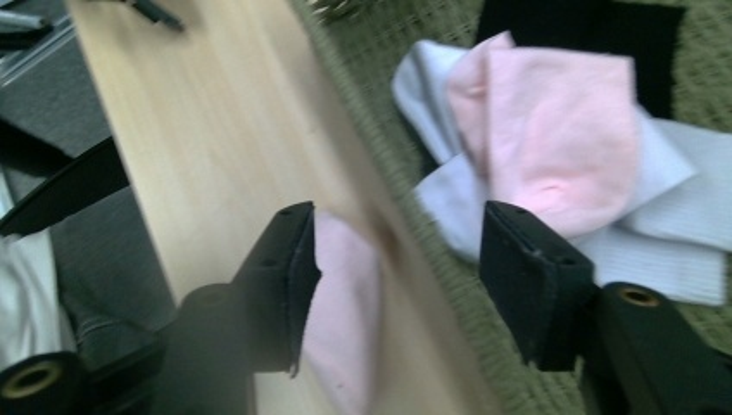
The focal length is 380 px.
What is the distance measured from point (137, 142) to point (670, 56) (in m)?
0.39

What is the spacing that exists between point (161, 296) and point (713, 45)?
0.50 metres

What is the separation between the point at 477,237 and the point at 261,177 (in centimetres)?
16.0

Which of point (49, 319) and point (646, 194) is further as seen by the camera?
point (49, 319)

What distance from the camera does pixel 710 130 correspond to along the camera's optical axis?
0.736 feet

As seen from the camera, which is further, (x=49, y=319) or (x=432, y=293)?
(x=49, y=319)

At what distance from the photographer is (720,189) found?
0.20 metres

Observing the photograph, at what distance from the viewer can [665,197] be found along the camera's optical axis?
206mm

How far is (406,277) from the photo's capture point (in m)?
0.25

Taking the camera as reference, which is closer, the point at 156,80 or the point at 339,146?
the point at 339,146

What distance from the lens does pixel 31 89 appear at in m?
1.22

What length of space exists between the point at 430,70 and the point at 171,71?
0.22 metres

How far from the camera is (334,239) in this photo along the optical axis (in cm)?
26.1

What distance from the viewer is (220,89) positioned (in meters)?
0.30

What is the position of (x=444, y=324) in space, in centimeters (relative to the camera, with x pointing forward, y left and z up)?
(24.1, -5.1, -7.5)

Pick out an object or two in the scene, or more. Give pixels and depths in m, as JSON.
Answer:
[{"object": "black sock", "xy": [596, 30], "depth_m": 0.230}, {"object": "pink sock", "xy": [556, 130], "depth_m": 0.206}, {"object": "white sock", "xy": [682, 217], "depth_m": 0.203}]

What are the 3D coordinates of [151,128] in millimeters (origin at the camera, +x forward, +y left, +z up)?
(305, 175, 64)

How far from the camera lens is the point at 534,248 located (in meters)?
0.08
